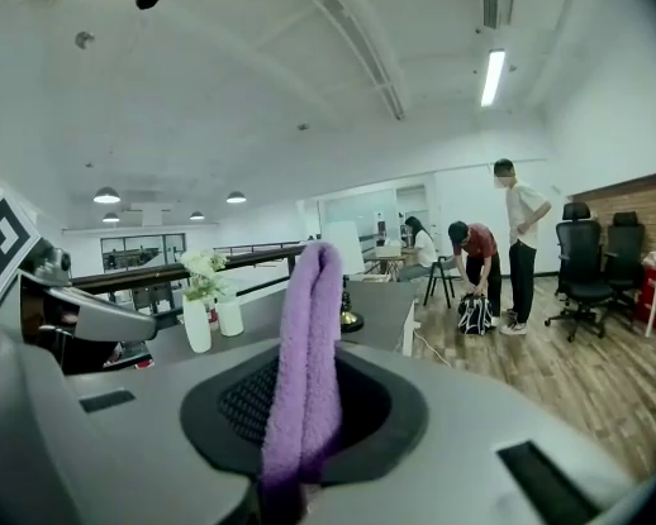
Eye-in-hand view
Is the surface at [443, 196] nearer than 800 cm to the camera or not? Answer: yes
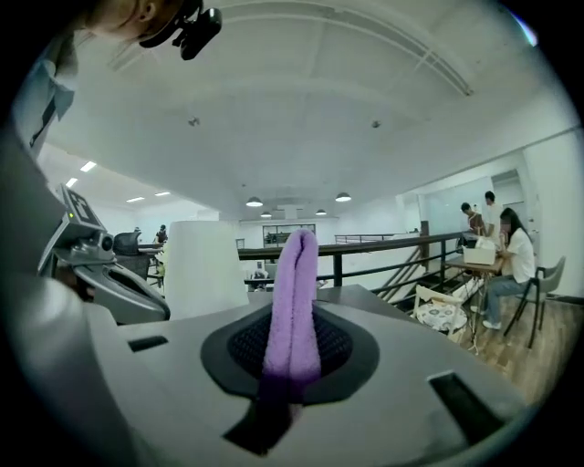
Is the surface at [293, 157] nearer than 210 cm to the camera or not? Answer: no
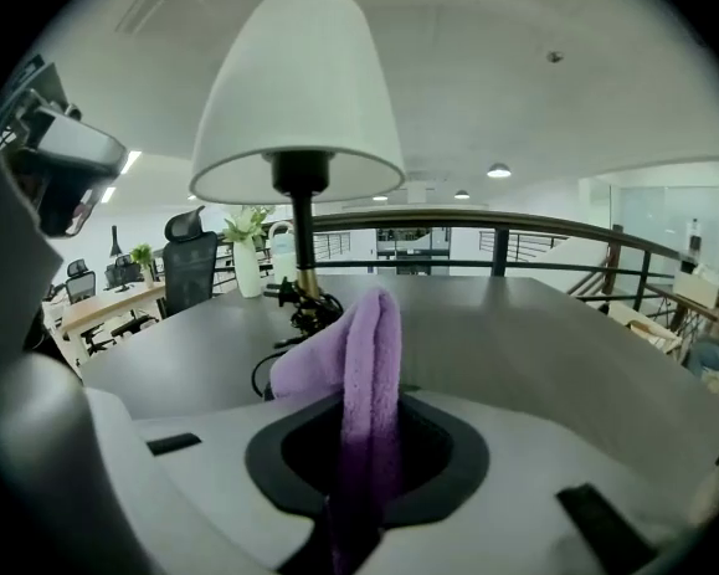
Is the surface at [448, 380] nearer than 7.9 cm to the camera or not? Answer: no
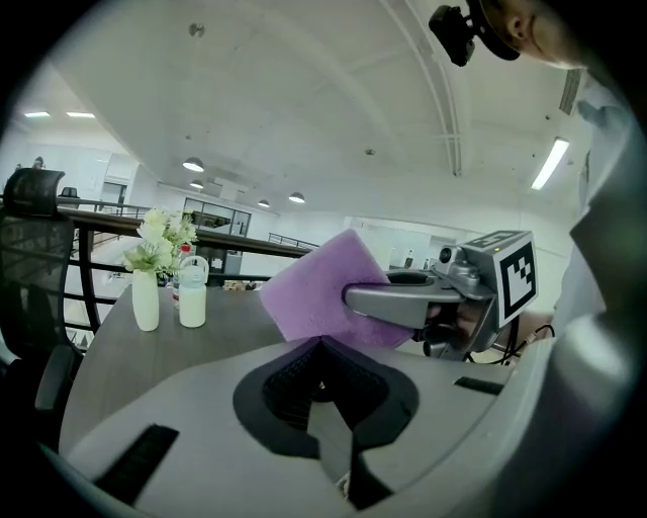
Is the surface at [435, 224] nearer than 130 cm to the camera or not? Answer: no
